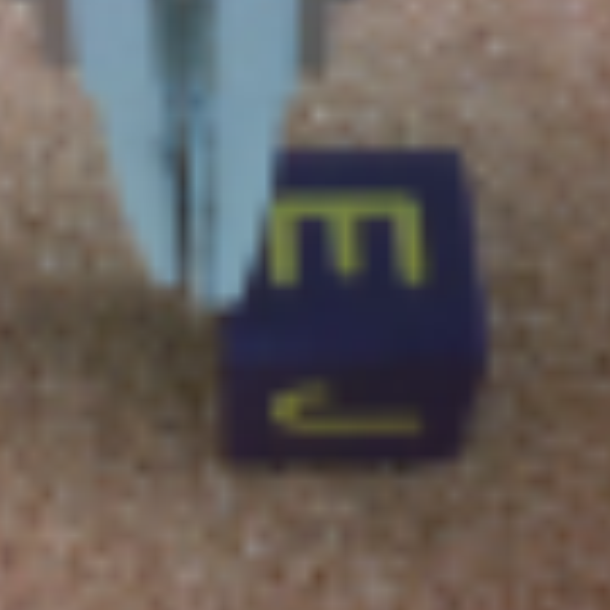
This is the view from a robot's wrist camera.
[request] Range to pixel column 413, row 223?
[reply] Roughly 0.197 m.
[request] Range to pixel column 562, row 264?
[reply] Roughly 0.238 m.
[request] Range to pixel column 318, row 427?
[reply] Roughly 0.205 m.
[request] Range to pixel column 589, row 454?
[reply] Roughly 0.222 m.
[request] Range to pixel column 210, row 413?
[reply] Roughly 0.221 m.
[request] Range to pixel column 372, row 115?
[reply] Roughly 0.252 m.
